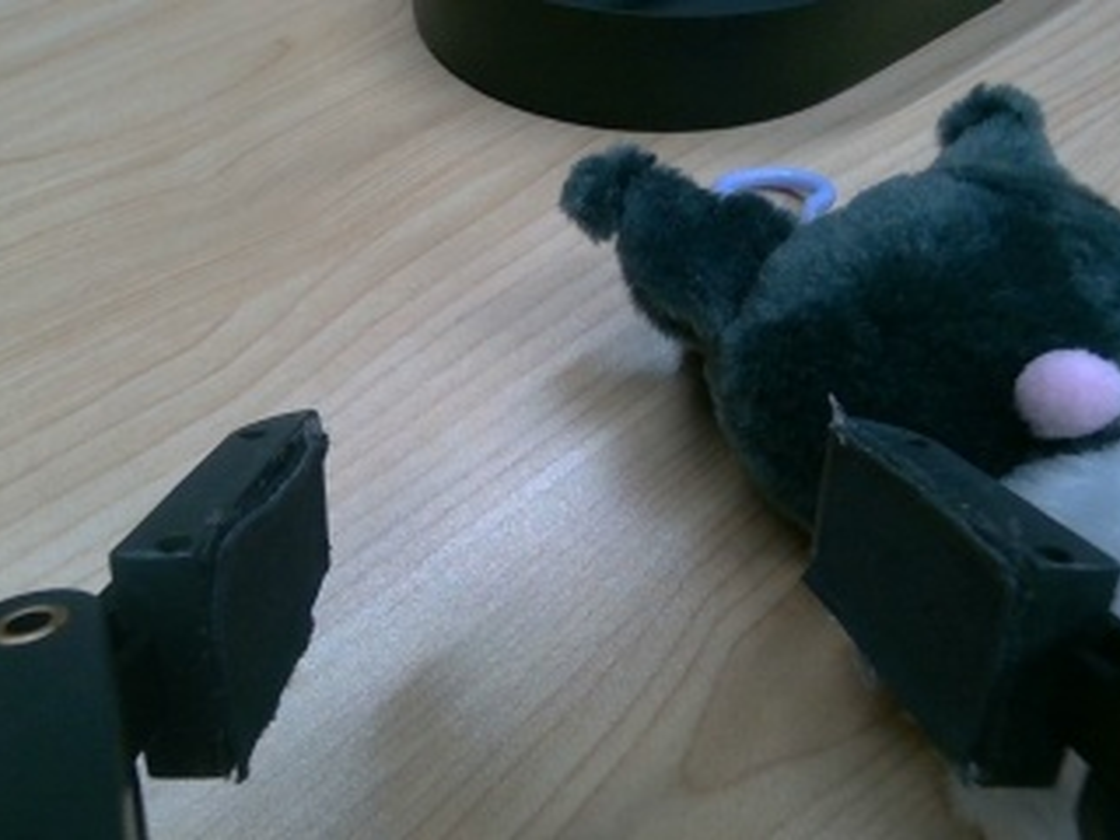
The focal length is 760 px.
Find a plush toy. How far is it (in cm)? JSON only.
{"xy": [971, 306], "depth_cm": 9.9}
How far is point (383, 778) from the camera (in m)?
0.113
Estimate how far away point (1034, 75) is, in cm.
20.5
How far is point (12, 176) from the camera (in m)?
0.199
